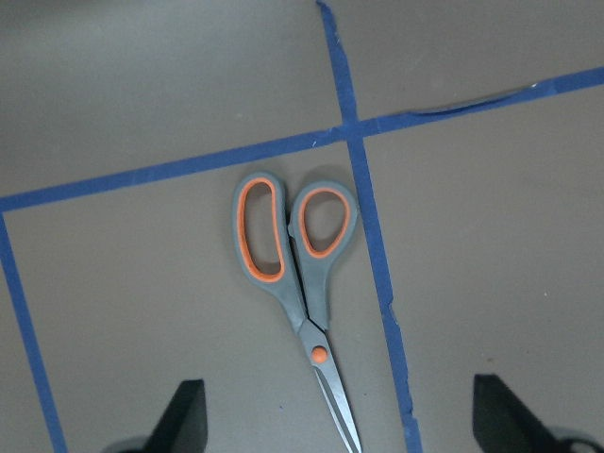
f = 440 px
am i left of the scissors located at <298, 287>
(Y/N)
N
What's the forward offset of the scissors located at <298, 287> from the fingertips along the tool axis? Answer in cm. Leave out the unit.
11
